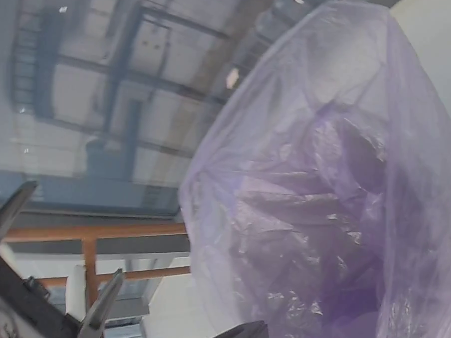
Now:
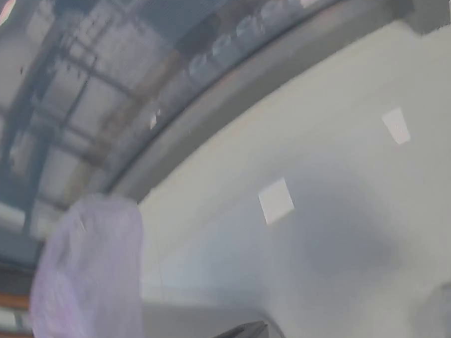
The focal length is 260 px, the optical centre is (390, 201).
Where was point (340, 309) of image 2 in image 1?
out of view
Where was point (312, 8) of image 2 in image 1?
out of view
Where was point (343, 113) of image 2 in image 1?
out of view
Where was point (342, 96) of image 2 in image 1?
out of view
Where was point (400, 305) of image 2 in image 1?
out of view
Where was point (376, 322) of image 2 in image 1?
out of view
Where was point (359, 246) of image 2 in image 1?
out of view
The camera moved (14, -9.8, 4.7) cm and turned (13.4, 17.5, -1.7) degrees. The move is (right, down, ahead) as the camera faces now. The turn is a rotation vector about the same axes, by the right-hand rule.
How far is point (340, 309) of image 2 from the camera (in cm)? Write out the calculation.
In image 1: out of view, so can't triangulate
Estimated depth ≈ 30.0 cm
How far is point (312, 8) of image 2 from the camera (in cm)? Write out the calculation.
In image 1: out of view, so can't triangulate
Estimated depth ≈ 43.9 cm
